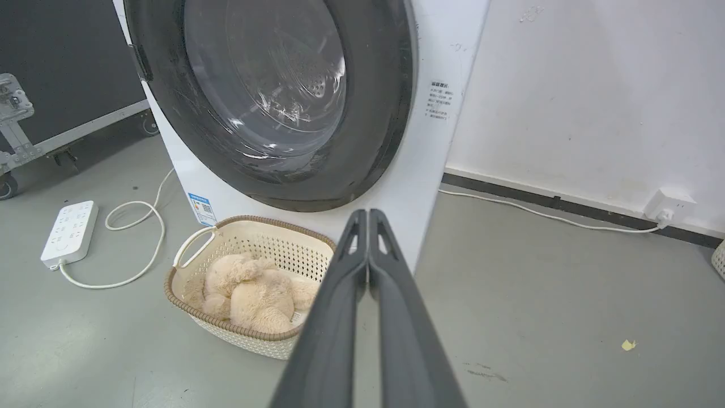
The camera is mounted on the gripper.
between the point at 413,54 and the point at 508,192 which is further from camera My answer is the point at 508,192.
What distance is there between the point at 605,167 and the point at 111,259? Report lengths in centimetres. Just about 141.1 cm.
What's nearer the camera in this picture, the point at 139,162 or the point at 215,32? Going with the point at 215,32.
